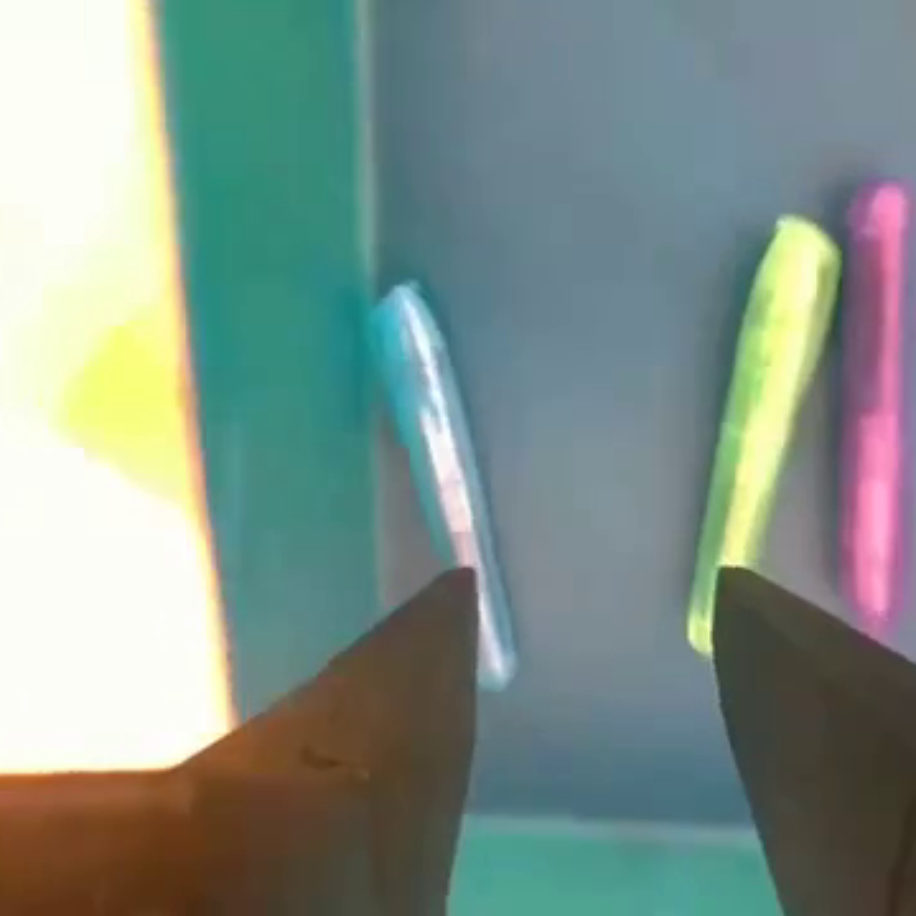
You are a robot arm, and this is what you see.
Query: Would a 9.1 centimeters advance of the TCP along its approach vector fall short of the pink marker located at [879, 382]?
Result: No
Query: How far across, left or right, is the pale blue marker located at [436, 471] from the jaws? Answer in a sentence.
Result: The sideways correction needed to align the end effector with the pale blue marker located at [436, 471] is 2.8 centimeters to the left.
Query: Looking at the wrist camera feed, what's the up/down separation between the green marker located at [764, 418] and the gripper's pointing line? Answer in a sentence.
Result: The up/down offset of the green marker located at [764, 418] from the tool axis, in the tool frame, is 0.9 centimeters up.
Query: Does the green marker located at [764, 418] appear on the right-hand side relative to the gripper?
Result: Yes
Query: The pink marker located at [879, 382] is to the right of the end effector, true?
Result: Yes
